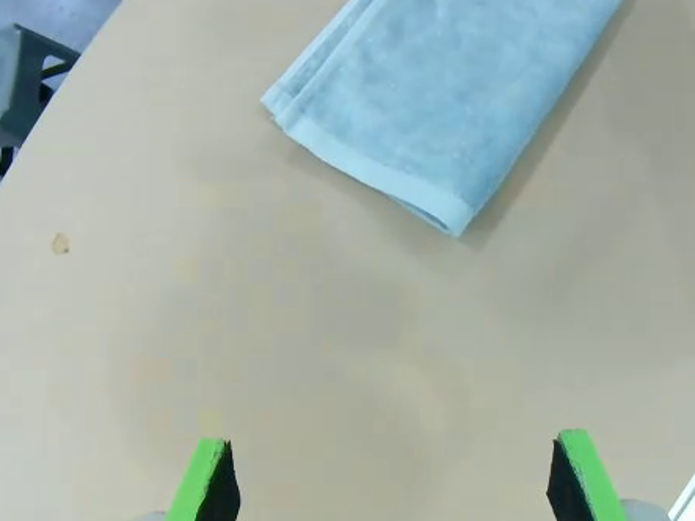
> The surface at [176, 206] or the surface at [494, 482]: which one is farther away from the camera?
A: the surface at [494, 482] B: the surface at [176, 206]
B
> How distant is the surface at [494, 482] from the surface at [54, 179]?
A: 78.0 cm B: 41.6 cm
B
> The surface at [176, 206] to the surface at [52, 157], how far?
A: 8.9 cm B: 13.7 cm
B
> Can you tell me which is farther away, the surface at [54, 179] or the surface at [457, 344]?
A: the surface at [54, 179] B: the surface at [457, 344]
A
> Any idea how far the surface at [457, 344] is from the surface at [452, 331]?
0.9 cm
